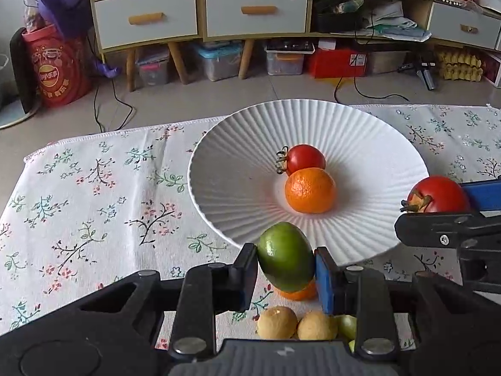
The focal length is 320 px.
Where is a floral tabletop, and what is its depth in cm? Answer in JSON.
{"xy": [93, 195], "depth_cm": 28.8}
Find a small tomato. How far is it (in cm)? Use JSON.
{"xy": [305, 158], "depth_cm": 28.5}
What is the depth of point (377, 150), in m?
0.313
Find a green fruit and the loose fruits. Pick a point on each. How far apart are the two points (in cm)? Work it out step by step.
Green fruit: at (286, 257), depth ≈ 14.0 cm
Loose fruits: at (278, 323), depth ≈ 19.1 cm
Offset across the image ≈ 5.7 cm
Depth offset = 19.1 - 14.0 = 5.1 cm
Distance = sqrt(offset across the image^2 + depth offset^2) = sqrt(5.7^2 + 5.1^2) = 7.6 cm
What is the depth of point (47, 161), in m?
0.320
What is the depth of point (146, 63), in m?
1.070
